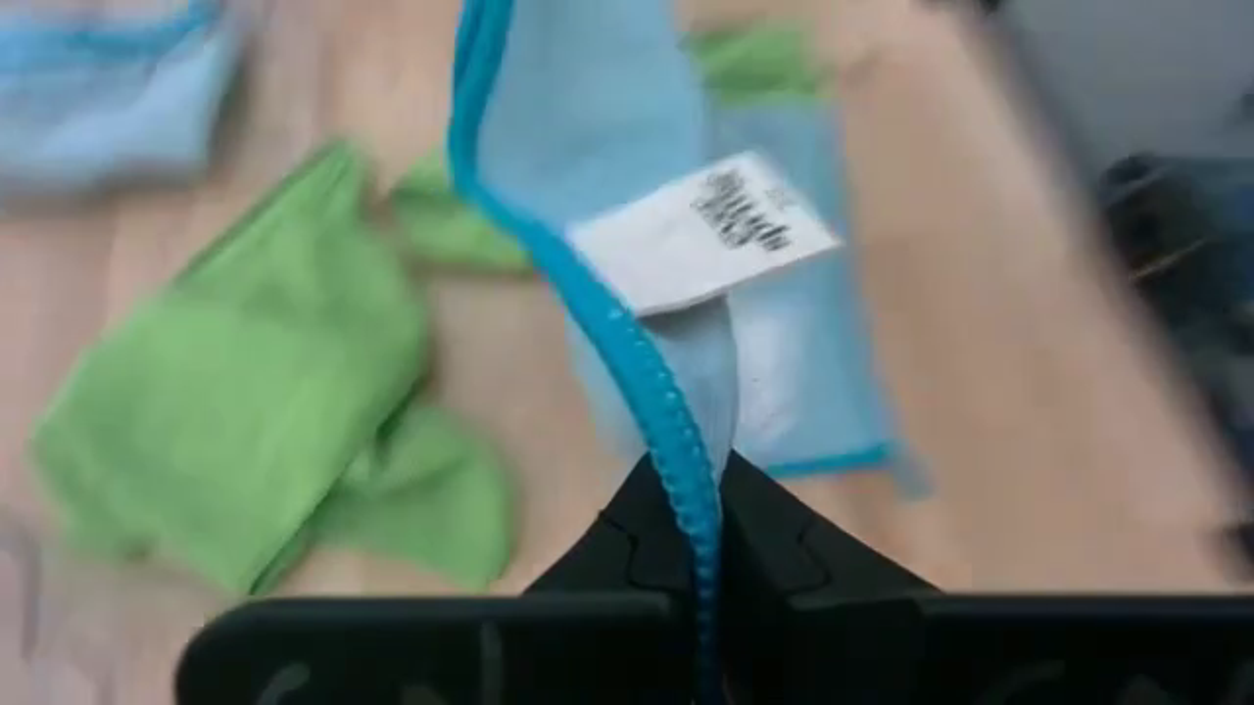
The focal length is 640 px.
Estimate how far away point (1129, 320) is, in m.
0.334
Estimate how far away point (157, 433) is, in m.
0.296
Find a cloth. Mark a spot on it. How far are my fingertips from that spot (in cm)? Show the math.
Where the fingertips would meet: pixel (690, 469), depth ≈ 11.0 cm
Cloth: pixel (238, 443), depth ≈ 29.6 cm
Ahead = object depth − fingertip depth = 29.6 − 11.0 = 18.6 cm
Right of the fingertips ≈ -19.6 cm
Down from the fingertips ≈ 2.1 cm
Distance = √(ahead² + right² + down²) = √(18.6² + (-19.6)² + 2.1²) = 27.1 cm
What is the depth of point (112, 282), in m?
0.368
